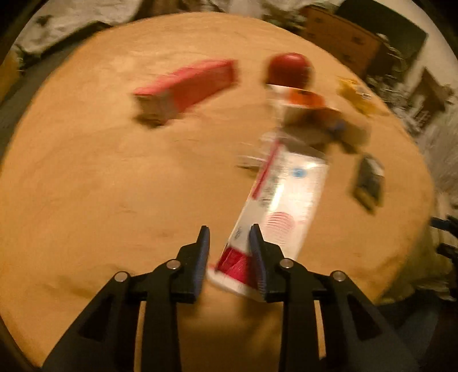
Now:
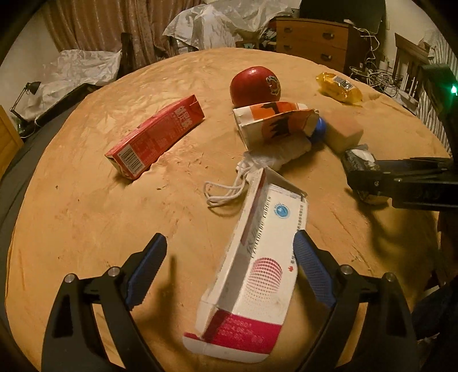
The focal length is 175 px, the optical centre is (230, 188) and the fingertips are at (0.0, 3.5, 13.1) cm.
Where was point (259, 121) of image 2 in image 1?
[298, 106]
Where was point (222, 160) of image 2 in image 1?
[252, 127]
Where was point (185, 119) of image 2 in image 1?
[218, 79]
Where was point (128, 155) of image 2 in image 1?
[166, 99]
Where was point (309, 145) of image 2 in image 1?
[328, 137]
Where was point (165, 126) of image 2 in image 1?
[202, 80]
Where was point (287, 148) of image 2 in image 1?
[309, 134]
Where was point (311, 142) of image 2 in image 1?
[331, 136]
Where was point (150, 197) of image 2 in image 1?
[181, 145]
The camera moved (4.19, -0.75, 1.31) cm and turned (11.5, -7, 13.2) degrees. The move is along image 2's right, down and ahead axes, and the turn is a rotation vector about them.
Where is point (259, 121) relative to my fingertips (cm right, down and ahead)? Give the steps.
In image 1: (298, 106)
Lens distortion: too large to triangulate
Estimated depth ≈ 13.2 cm
Right of the camera ≈ 2.3 cm
Down from the camera ≈ -5.4 cm
Offset = (right, down, depth) - fingertips = (2.3, -5.4, 13.2) - (0.0, 3.5, 13.1) = (2.3, -8.9, 0.1) cm
Is that point where the fingertips would close? no
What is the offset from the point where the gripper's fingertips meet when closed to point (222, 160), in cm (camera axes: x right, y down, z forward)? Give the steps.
In image 1: (252, 127)
Lens distortion: small
Without the rotation = (252, 127) rotated by (-11.5, 7, -13.2) degrees = (262, 158)
Parallax in x = 262 - 222 = 40 px
Pixels from centre = 262 - 230 = 32 px
Depth = (focal length · move right - pixels from centre · move ahead) / parallax = (175 · 4.19 - 32 · 1.31) / 40 = (733.25 - 41.92) / 40 = 691.33 / 40 = 17.3 cm
Right of the camera = (x - centre x) · depth / focal length = (222 - 230) · 17.3 / 175 = -0.8 cm
Down from the camera = (y - centre y) · depth / focal length = (160 - 188) · 17.3 / 175 = -2.8 cm
Offset = (right, down, depth) - fingertips = (-0.8, -2.8, 17.3) - (0.0, 3.5, 13.1) = (-0.8, -6.3, 4.2) cm
Is that point where the fingertips would close? no
